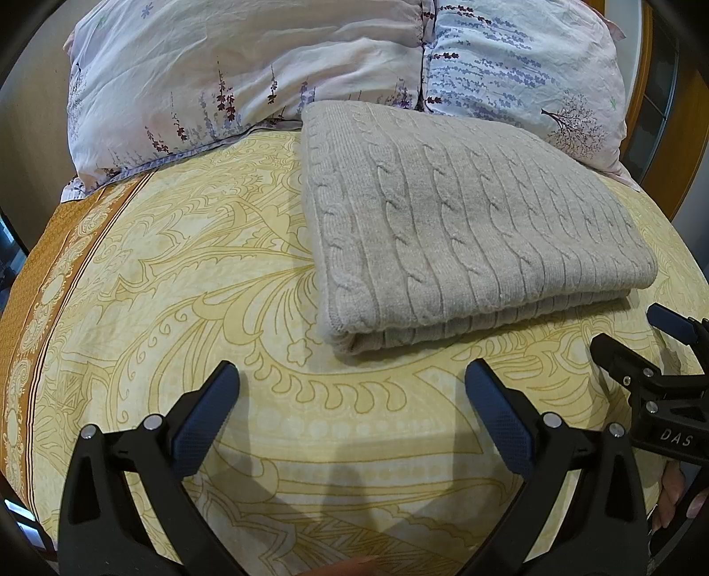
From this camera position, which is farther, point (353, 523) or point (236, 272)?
point (236, 272)

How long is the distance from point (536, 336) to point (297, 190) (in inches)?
7.45

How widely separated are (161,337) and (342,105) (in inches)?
7.55

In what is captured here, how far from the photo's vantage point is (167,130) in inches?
8.58

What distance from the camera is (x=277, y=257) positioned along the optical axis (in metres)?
0.153

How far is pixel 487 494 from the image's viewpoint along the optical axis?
0.255ft

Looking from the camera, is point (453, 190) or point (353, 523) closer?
point (353, 523)

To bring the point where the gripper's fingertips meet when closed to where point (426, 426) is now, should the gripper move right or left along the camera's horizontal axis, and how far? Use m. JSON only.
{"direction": "right", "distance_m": 0.030}

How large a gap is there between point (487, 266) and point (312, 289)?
0.280 feet

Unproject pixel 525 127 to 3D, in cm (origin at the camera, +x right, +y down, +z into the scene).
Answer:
(21.6, -20.4, 24.7)

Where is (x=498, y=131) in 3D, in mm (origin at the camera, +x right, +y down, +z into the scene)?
(116, -127, 169)

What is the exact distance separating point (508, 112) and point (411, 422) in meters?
0.342

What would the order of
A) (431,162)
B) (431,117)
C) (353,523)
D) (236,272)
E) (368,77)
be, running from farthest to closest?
(368,77) > (431,117) > (236,272) > (431,162) > (353,523)

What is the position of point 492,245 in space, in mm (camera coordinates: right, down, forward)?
(62, -20, 110)

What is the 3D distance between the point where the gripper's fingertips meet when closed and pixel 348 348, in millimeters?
25

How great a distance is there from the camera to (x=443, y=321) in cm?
10.3

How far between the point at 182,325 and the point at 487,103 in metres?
0.360

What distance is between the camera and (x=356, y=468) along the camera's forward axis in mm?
89

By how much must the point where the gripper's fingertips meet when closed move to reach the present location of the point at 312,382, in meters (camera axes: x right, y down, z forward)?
(-0.017, 0.004, -0.021)

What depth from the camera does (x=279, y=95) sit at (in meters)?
0.230

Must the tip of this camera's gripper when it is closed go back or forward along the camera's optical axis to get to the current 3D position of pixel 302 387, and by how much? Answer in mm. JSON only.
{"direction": "back", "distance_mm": 22}

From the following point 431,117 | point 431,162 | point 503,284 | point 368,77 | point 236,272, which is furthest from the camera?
point 368,77

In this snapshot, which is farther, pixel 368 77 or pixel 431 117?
pixel 368 77

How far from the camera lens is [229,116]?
23.5cm

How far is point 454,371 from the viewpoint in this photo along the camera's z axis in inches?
4.43

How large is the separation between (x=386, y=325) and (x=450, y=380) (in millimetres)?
44

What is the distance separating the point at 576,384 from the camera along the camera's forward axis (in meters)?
0.102
